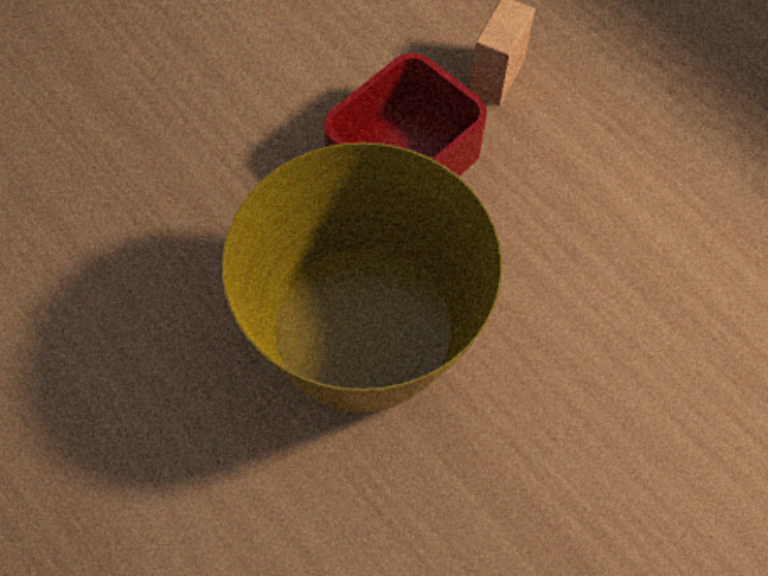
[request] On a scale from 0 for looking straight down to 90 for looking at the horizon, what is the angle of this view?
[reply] ~26°
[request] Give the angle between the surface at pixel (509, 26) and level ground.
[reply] ~0°
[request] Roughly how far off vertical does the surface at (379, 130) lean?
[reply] ~89°
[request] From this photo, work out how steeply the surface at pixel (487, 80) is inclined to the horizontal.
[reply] ~90°
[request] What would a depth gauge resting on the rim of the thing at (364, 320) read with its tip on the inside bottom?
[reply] ~4.4 inches
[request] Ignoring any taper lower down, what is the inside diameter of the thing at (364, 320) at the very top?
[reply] ~7.4 inches
